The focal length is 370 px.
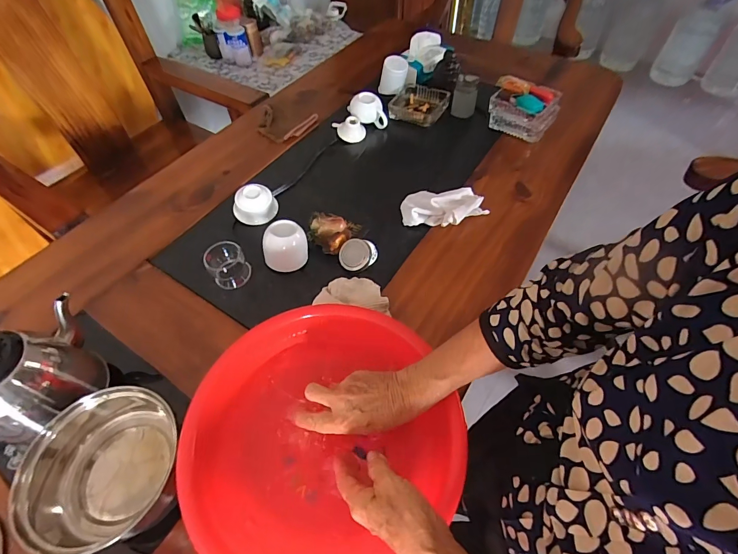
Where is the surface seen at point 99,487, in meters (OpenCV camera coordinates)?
(-0.322, 0.251, 0.443)

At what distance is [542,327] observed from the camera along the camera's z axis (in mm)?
363

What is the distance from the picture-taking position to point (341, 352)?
20.44 inches

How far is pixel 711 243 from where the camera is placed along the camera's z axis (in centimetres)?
22.2

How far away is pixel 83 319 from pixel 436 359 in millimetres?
581

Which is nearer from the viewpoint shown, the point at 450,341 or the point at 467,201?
the point at 450,341

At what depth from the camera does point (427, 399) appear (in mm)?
394

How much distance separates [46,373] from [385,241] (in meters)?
0.52

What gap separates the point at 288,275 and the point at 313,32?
1258 millimetres

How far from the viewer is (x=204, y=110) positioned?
137.4cm

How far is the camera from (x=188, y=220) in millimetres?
718

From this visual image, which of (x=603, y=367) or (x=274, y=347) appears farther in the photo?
(x=274, y=347)

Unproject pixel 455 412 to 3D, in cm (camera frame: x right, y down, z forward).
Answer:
(9.7, 15.0, 41.4)

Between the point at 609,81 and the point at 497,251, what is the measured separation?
0.72 metres

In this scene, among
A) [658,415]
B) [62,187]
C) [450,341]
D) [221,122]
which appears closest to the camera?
[658,415]

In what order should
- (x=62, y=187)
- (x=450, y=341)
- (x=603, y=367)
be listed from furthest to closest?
(x=62, y=187)
(x=450, y=341)
(x=603, y=367)

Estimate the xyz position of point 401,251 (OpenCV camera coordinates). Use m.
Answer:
(0.061, -0.048, 0.699)

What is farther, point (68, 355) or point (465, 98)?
point (465, 98)

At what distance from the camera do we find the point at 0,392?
1.365 feet

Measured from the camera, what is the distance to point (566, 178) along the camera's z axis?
31.11 inches

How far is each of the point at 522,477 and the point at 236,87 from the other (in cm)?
123.4

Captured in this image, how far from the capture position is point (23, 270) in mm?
648

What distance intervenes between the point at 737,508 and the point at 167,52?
1.85m
